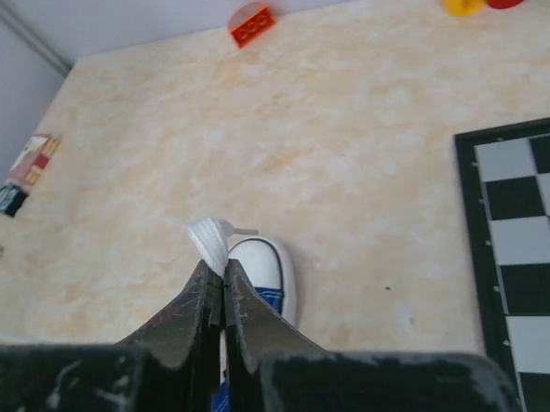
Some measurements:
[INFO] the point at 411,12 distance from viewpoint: 49.2cm
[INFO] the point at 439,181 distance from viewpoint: 37.7cm
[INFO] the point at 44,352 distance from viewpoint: 3.1cm
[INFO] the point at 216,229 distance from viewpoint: 12.9cm
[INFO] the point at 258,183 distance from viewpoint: 45.9cm
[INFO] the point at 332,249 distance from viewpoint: 38.5cm
